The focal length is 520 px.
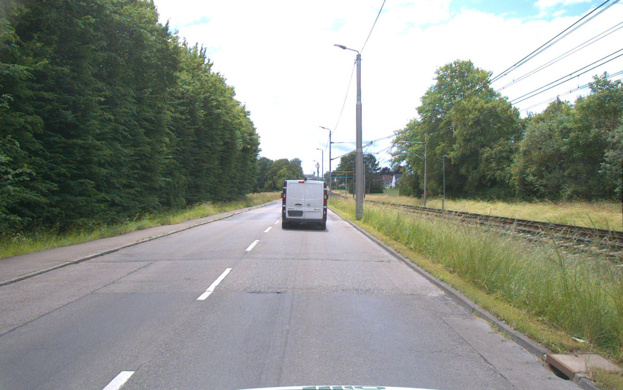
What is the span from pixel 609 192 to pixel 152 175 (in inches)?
1340

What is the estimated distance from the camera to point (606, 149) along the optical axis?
38633 mm

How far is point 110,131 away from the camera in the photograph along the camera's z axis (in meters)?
22.3

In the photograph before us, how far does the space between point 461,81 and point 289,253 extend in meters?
66.8

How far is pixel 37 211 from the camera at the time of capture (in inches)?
732

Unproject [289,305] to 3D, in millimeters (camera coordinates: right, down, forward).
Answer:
(-378, 1490, 7208)

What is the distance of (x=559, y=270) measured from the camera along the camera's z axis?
20.1 feet

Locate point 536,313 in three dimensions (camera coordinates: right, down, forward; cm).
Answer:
(273, 144, 652)

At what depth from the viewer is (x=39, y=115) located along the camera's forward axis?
18.5 meters

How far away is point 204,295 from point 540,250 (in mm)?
5186

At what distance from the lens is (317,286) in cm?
868

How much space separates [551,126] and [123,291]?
147ft

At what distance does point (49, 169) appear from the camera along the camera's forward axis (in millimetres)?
18862

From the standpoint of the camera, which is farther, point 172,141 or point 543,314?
point 172,141

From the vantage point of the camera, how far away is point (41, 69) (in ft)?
54.1

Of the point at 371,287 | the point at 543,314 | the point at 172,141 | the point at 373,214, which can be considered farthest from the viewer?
the point at 172,141

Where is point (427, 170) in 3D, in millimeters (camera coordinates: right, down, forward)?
(15793, -2842, 74317)

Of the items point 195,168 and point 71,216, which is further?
point 195,168

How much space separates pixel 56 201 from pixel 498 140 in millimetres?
51317

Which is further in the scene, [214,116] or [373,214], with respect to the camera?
[214,116]

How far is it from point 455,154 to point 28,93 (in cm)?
5309

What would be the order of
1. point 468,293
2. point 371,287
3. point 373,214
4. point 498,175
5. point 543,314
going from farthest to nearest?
point 498,175 → point 373,214 → point 371,287 → point 468,293 → point 543,314

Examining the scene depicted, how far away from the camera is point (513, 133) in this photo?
198ft
